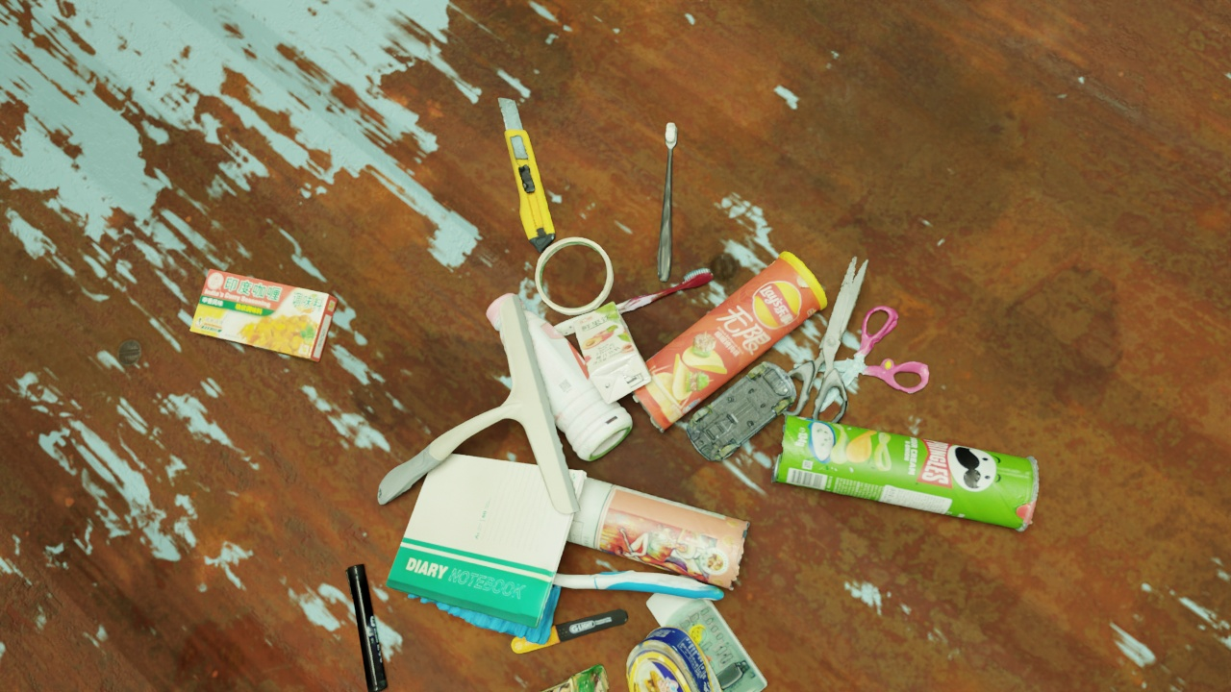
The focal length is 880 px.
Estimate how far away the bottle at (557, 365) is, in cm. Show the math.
Opposite edges: (497, 298), (611, 450)
Real size parallel to the image plane ≈ 20.0 cm
Size in pixels = √((611 − 497)² + (450 − 298)²) = 190 px
Depth = focal length × real size ÷ size in pixels = 880 × 20.0 ÷ 190 = 92.6 cm
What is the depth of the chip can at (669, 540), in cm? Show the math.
Opposite edges: (576, 513), (742, 560)
Real size parallel to the image plane ≈ 17.1 cm
Size in pixels = √((742 − 576)² + (560 − 513)²) = 173 px
Depth = focal length × real size ÷ size in pixels = 880 × 17.1 ÷ 173 = 87.0 cm
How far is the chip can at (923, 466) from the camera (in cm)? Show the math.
Opposite edges: (781, 444), (1038, 496)
Real size parallel to the image plane ≈ 25.2 cm
Size in pixels = √((1038 − 781)² + (496 − 444)²) = 262 px
Depth = focal length × real size ÷ size in pixels = 880 × 25.2 ÷ 262 = 84.6 cm
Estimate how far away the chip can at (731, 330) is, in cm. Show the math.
Opposite edges: (640, 404), (811, 271)
Real size parallel to the image plane ≈ 22.1 cm
Size in pixels = √((811 − 640)² + (404 − 271)²) = 217 px
Depth = focal length × real size ÷ size in pixels = 880 × 22.1 ÷ 217 = 89.6 cm
